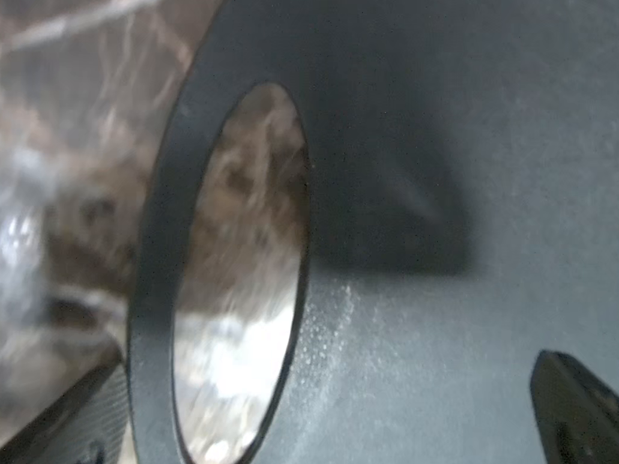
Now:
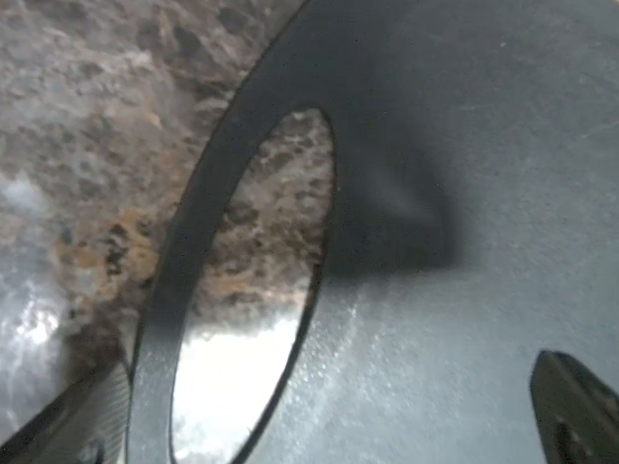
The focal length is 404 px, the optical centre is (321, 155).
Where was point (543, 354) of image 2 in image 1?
on the gripper
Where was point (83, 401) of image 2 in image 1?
on the gripper
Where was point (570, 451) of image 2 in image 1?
on the gripper
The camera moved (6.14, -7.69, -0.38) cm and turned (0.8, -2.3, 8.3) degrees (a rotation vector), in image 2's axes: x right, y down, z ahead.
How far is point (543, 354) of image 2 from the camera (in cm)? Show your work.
Same point in image 1: it moves with the camera, so can't triangulate
Depth by eye ≈ 9.2 cm
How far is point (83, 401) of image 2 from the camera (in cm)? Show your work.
Same point in image 1: it moves with the camera, so can't triangulate
Depth by eye ≈ 8.0 cm
